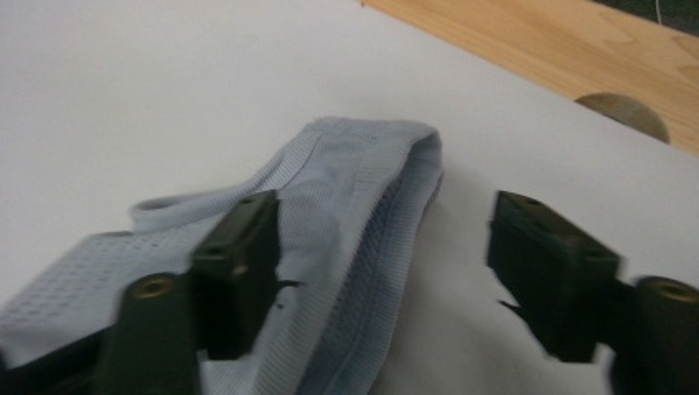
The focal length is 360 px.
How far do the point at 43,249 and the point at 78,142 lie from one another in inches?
2.36

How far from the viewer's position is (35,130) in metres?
0.197

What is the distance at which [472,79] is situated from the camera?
184 mm

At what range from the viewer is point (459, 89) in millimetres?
182

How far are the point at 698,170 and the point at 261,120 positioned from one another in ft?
0.654

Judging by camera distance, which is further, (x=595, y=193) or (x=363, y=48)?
(x=363, y=48)

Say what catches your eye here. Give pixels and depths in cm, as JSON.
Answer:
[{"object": "wooden strip", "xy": [530, 33], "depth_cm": 22.0}]

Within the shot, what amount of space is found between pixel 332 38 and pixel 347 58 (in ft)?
0.061

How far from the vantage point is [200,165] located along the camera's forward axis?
17.6 cm

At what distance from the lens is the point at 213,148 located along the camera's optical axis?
18.0 centimetres

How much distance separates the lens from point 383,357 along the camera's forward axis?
0.420 ft

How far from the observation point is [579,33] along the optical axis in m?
0.216

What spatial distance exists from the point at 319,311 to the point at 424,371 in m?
0.048

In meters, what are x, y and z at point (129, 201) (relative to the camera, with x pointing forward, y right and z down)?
(0.171, -0.105, 0.002)

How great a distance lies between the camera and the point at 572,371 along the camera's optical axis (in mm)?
122

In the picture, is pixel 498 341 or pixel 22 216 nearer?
pixel 498 341

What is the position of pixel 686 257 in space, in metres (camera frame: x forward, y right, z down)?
(0.138, 0.131, 0.024)
